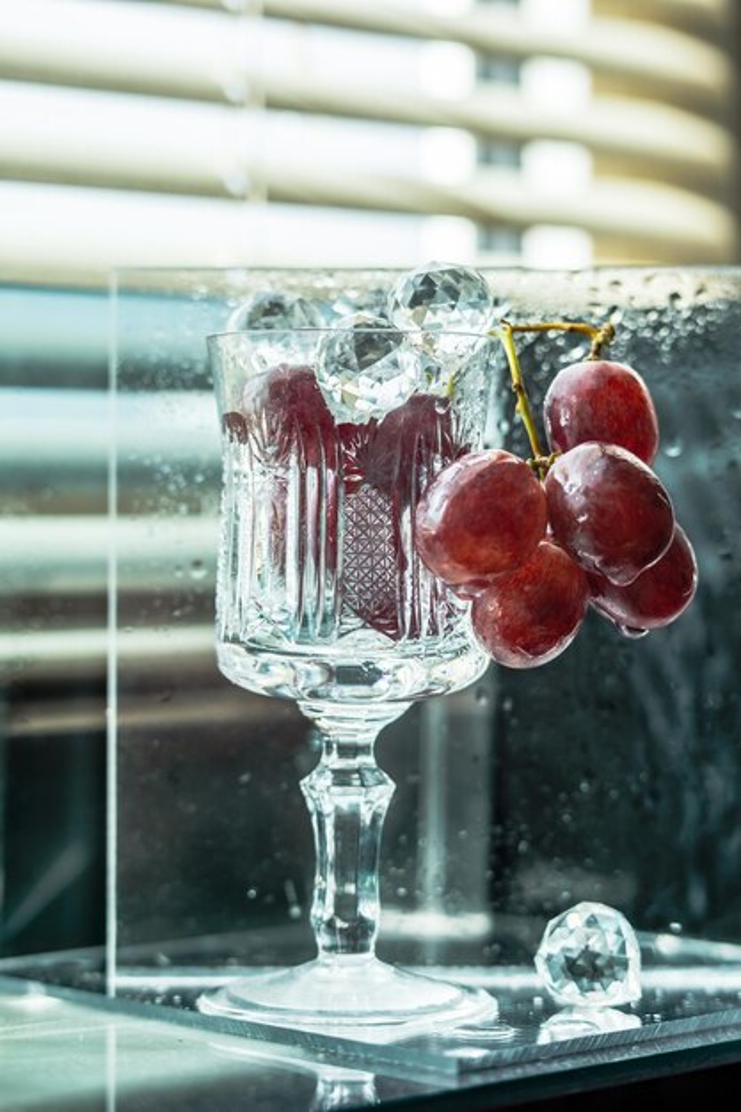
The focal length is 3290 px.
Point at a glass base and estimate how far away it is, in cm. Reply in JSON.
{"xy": [350, 999], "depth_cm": 72.6}
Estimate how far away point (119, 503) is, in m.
0.820
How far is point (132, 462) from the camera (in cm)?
82.0
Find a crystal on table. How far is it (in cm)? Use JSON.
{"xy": [590, 956], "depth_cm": 73.6}
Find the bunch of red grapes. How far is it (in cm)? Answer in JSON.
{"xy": [562, 524], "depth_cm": 70.1}
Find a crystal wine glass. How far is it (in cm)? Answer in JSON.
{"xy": [343, 620], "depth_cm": 72.1}
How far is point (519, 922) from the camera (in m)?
0.831
